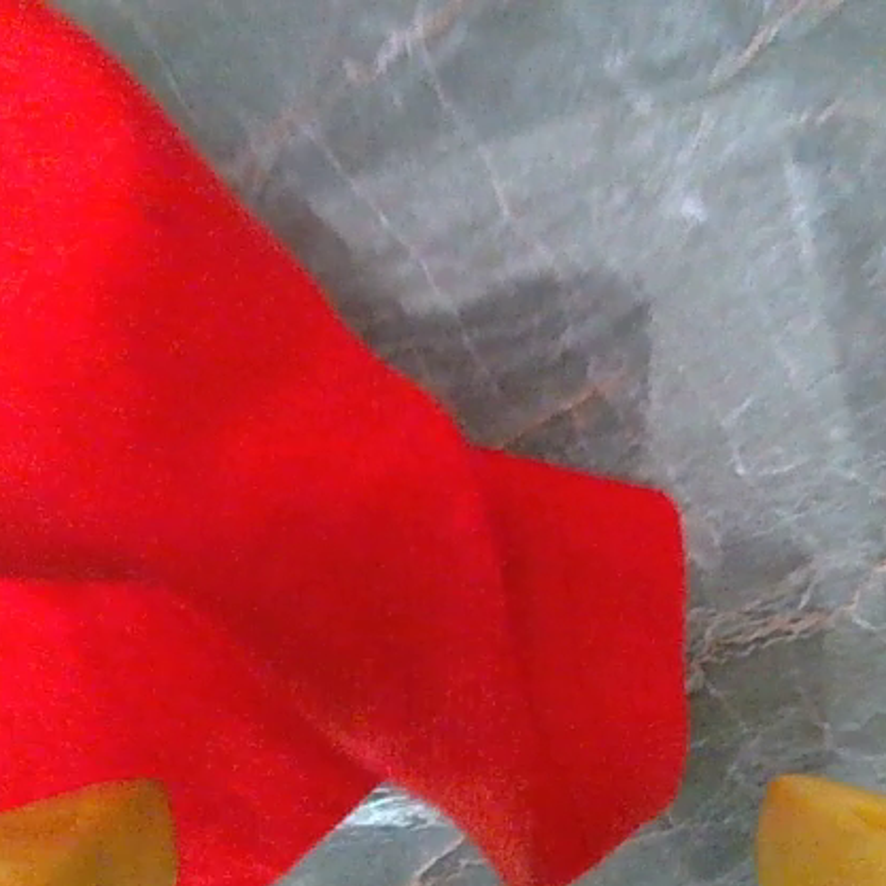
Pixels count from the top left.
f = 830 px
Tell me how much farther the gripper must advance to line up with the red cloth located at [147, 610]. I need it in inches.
0.9 in
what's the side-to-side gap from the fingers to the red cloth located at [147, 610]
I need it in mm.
left by 42 mm
